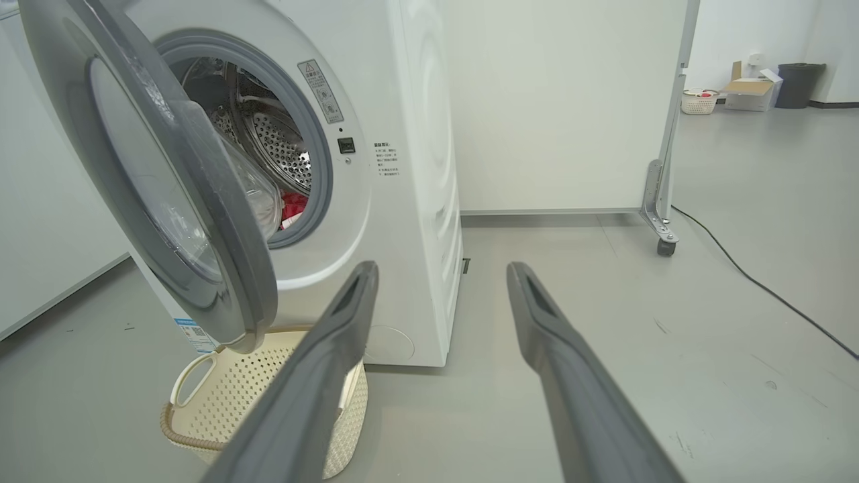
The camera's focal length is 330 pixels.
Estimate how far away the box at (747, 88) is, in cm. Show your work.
True size ≈ 29.2 cm
Opposite edges: (729, 83), (776, 97)
Apparent size = √((776 − 729)² + (97 − 83)²) = 49 px
Depth = focal length × true size / apparent size = 330 × 29.2 / 49 = 196.7 cm
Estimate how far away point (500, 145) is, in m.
0.95
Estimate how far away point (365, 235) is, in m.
0.47
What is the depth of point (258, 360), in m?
0.60
